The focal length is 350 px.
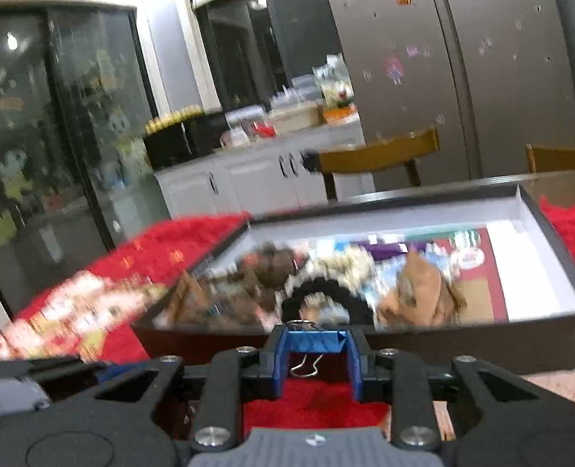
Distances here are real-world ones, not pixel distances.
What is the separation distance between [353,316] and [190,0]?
2.677 meters

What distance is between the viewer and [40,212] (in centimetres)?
153.3

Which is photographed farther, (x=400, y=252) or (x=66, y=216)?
(x=66, y=216)

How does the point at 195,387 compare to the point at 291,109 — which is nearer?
the point at 195,387

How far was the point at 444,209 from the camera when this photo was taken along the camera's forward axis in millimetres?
340

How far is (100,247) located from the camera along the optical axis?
6.324 feet

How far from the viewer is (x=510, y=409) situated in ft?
0.175

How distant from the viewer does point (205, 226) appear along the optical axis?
1.893 feet

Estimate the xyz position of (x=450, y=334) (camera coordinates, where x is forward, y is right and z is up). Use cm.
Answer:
(15.6, 8.0, -5.0)

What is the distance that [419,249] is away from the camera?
1.017 ft

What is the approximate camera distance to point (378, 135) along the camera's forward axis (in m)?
1.344

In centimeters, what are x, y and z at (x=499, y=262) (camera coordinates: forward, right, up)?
(25.0, 17.3, -2.2)

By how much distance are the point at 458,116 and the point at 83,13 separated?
2.332 meters

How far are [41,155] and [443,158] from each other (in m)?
1.979

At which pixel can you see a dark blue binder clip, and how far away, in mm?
(315, 341), 129 mm

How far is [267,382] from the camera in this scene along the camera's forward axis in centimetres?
8.8

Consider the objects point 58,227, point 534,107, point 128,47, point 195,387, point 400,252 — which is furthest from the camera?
point 128,47

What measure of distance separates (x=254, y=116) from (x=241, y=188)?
50.6 centimetres
